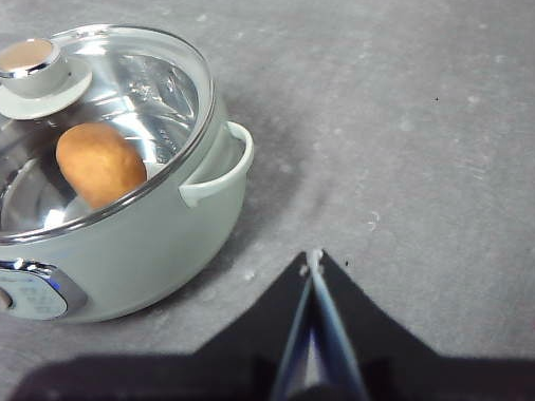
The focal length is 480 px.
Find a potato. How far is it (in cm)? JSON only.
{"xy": [100, 165], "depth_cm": 38.2}
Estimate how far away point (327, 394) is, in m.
0.100
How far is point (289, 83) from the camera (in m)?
0.592
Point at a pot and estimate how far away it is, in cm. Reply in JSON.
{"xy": [49, 258], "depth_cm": 30.7}
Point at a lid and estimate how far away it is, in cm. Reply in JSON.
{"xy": [141, 80], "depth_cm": 45.0}
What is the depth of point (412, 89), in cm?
56.5
